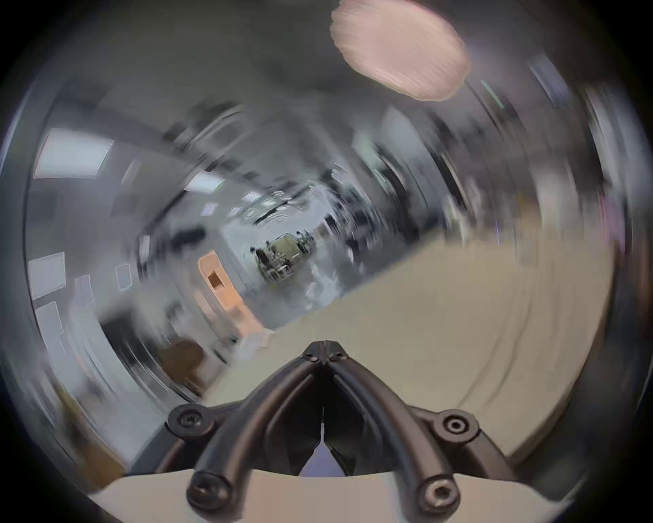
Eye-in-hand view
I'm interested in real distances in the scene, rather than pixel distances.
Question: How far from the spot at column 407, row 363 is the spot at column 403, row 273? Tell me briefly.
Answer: 65.8 cm

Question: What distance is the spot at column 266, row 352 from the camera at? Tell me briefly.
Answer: Roughly 108.9 cm.

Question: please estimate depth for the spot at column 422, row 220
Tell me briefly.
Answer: Maybe 263.4 cm.

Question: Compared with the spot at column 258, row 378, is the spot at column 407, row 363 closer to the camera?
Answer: Yes.

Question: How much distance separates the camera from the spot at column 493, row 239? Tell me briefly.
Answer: About 73.1 cm from the camera.

